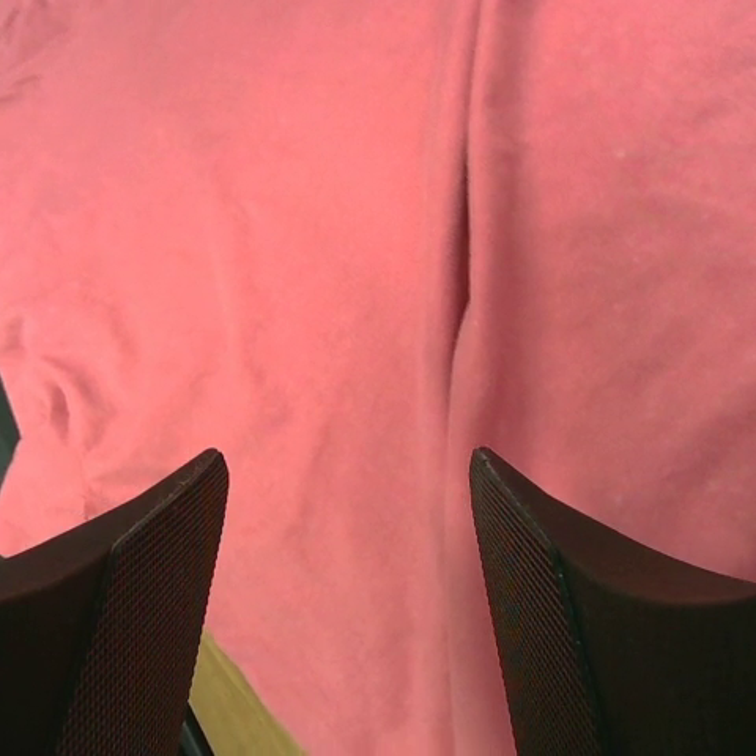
| the pink fabric at (339, 243) distance (gripper tips) | 5 inches |
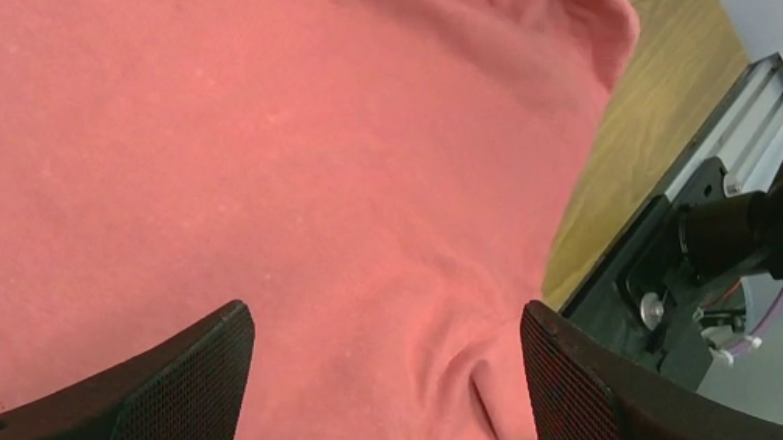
| the rose-pink t-shirt at (296, 87) distance (gripper tips) | 8 inches |
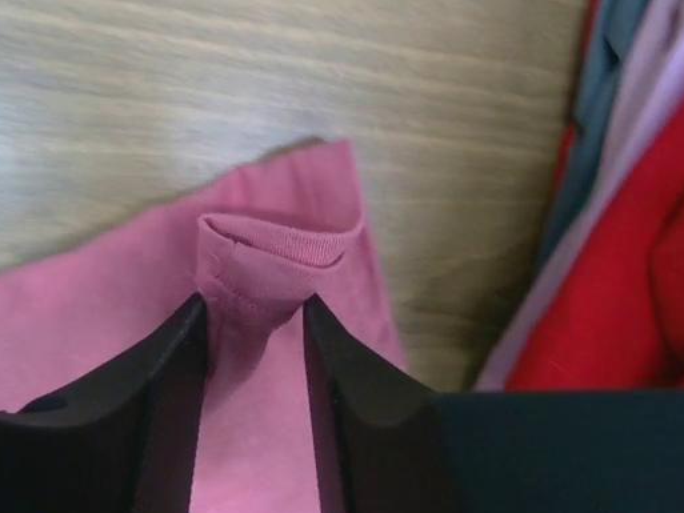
| the pink fabric at (275, 233) distance (gripper tips) | 1 inch |
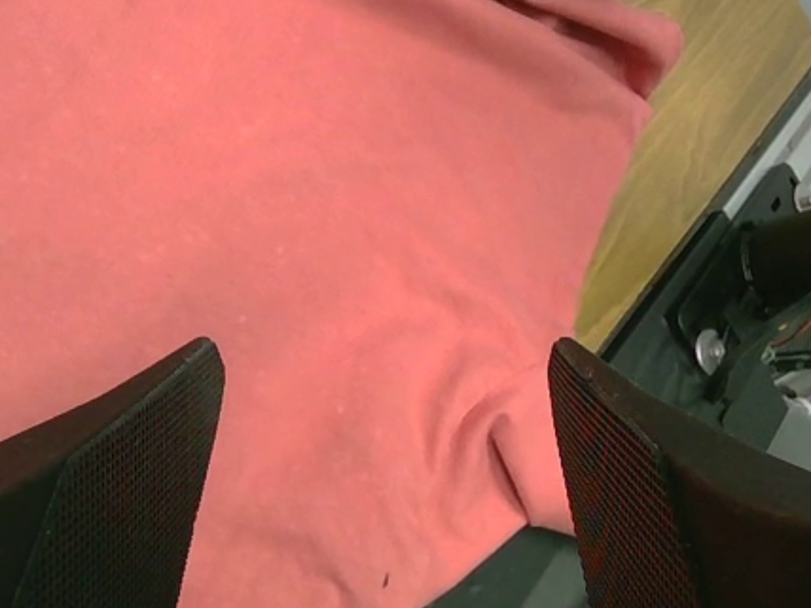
| the rose-pink t-shirt at (165, 72) distance (gripper tips) | 8 inches |
